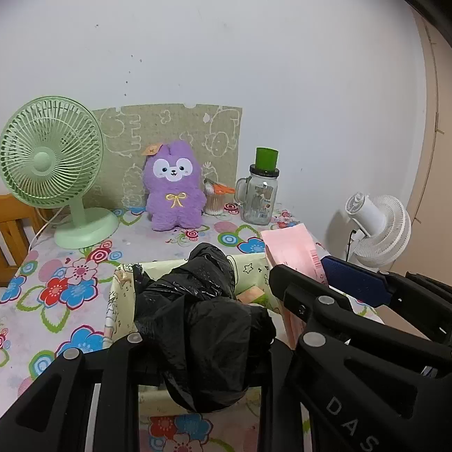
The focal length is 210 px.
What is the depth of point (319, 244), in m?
0.460
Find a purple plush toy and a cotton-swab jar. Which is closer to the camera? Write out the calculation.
Purple plush toy: pixel (173, 190), depth ≈ 45.7 cm
Cotton-swab jar: pixel (215, 202), depth ≈ 53.8 cm
Comparison: 45.7 < 53.8
Closer to the camera: purple plush toy
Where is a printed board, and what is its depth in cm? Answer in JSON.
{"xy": [168, 139], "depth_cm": 50.4}
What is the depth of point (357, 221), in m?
0.580
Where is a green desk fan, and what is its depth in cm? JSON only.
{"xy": [51, 170], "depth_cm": 28.3}
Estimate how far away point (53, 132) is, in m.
0.253
